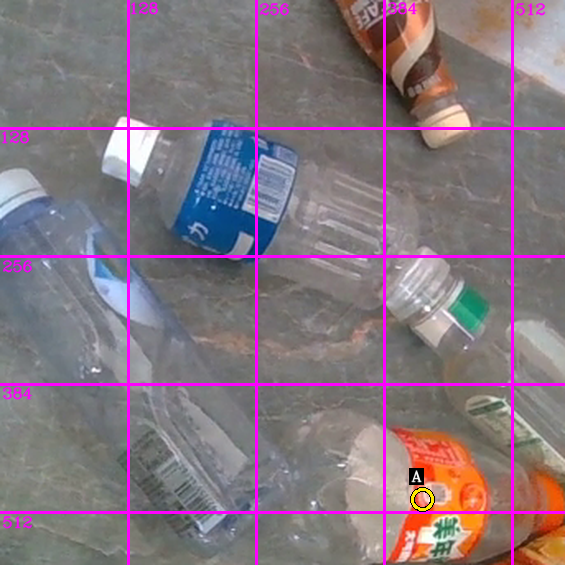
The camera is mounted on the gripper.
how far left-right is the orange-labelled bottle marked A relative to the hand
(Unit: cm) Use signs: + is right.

+5.3

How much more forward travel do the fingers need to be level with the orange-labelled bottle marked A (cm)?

13.0

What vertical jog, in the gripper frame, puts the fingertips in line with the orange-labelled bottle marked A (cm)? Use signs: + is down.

+15.3

